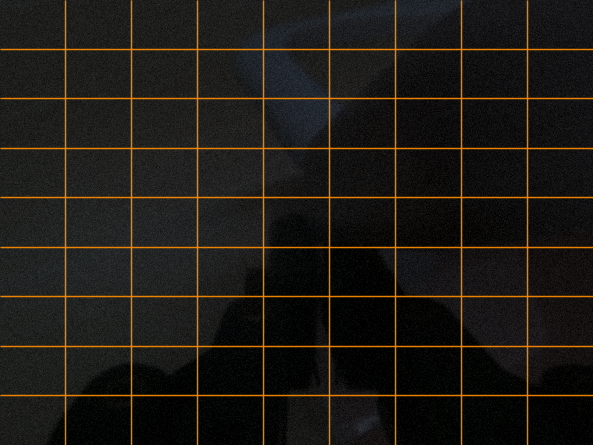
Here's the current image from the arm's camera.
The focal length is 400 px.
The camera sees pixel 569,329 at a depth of 33 centimetres.
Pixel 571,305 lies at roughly 32 centimetres from the camera.
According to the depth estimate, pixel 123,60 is 31 centimetres from the camera.
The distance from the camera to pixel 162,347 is 29 centimetres.
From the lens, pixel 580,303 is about 31 centimetres away.
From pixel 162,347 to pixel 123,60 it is 22 centimetres.
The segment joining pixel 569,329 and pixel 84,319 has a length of 37 centimetres.
